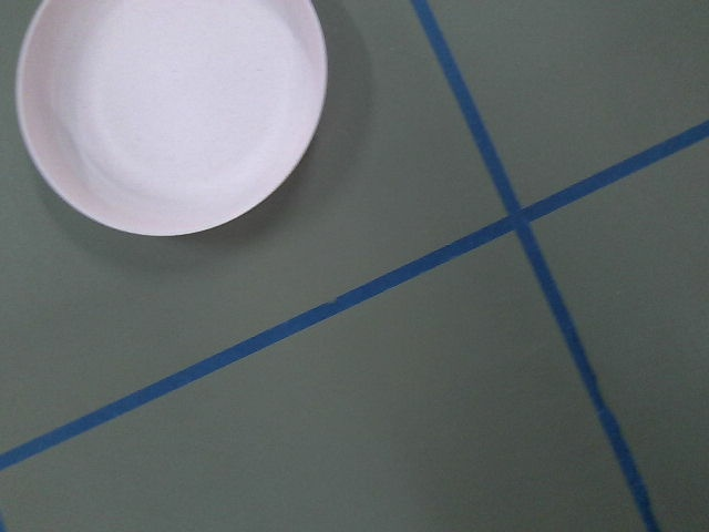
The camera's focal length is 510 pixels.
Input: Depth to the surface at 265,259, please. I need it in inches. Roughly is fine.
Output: 14 inches.
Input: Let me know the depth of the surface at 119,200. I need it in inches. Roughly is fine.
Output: 13 inches.
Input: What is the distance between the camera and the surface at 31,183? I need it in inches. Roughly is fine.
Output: 14 inches.
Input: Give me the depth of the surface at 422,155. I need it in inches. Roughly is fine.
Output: 14 inches.
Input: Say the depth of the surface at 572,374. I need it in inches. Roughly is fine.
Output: 13 inches.
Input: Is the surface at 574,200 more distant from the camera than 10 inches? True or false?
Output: True.
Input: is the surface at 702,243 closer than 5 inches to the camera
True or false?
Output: False.
